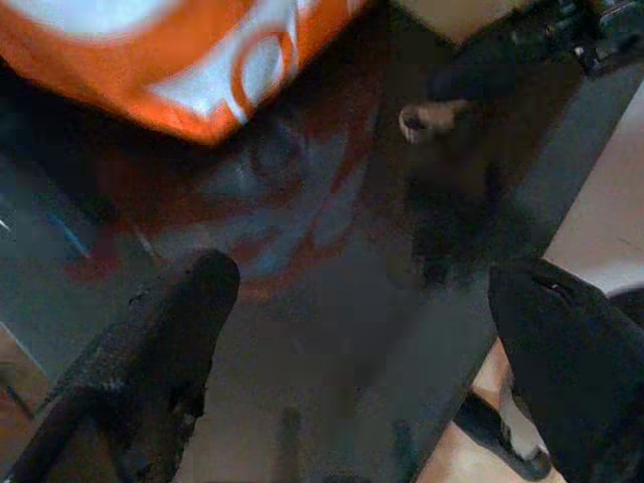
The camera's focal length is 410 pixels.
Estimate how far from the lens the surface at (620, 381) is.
I'd say 0.060m.

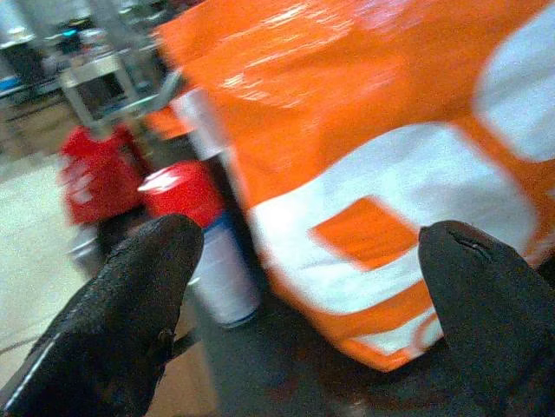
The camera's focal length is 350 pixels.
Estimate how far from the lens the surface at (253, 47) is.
I'd say 0.223m.

